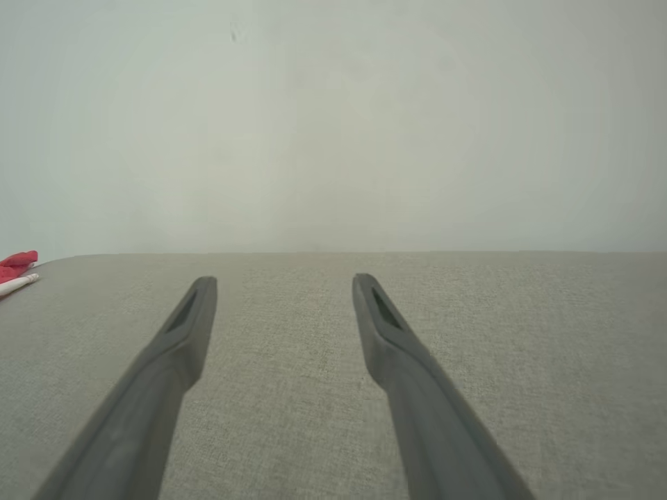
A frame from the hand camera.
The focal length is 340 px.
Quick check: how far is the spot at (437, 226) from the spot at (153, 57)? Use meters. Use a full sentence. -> A straight line from the spot at (437, 226) to the spot at (153, 57) would be 0.479 meters long.
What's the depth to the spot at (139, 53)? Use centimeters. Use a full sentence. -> The depth of the spot at (139, 53) is 49.4 centimeters.
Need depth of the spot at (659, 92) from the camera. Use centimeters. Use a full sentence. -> The range from the camera to the spot at (659, 92) is 37.3 centimeters.
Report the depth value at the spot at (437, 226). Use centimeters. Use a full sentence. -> Measured from the camera, the spot at (437, 226) is 48.9 centimeters away.
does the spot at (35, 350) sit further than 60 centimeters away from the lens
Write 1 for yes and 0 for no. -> 0
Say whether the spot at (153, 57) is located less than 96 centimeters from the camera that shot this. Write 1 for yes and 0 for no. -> 1
